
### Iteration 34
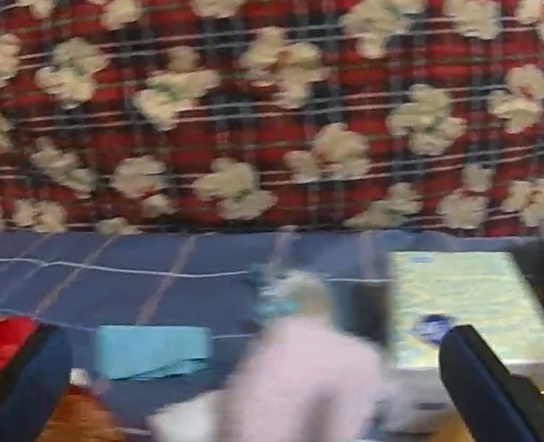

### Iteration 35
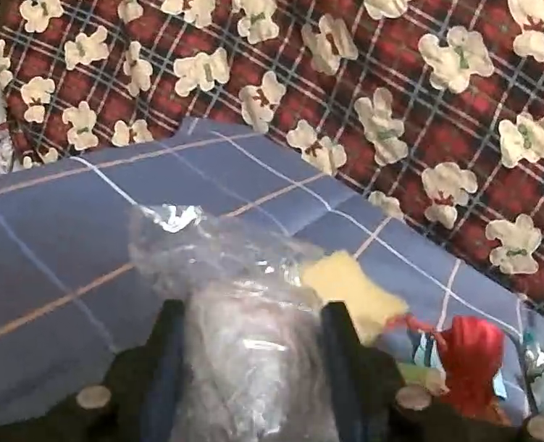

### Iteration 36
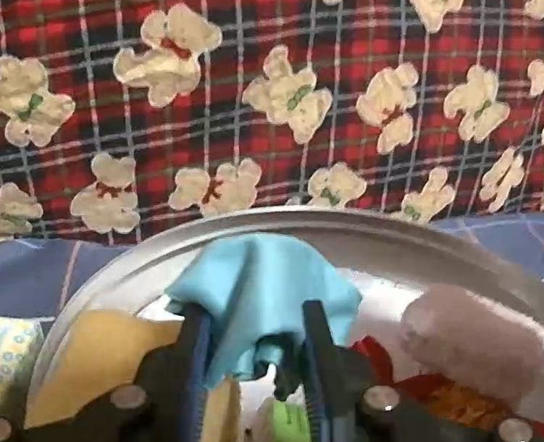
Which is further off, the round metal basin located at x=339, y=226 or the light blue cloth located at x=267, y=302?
round metal basin
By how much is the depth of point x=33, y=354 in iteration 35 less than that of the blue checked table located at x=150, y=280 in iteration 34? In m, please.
0.22
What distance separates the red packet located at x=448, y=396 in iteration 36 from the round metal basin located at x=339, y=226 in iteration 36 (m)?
0.15
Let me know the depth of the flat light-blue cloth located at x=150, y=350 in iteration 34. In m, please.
0.27
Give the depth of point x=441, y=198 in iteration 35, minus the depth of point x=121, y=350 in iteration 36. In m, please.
0.32
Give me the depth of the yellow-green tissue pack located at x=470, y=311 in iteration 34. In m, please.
0.23
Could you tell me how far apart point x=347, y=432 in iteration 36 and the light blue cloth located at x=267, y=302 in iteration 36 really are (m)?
0.04
